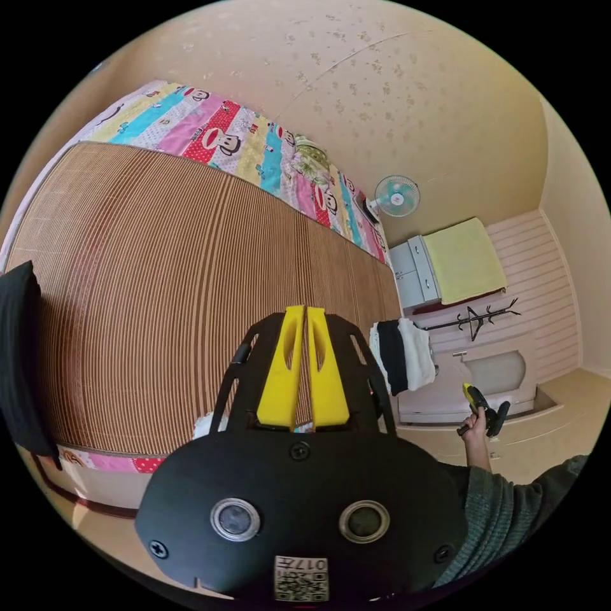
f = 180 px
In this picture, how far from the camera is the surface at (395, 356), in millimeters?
696

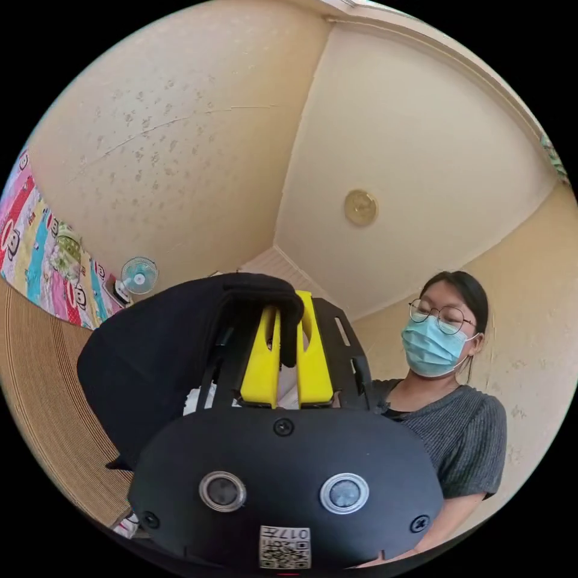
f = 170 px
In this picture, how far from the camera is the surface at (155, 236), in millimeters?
1197

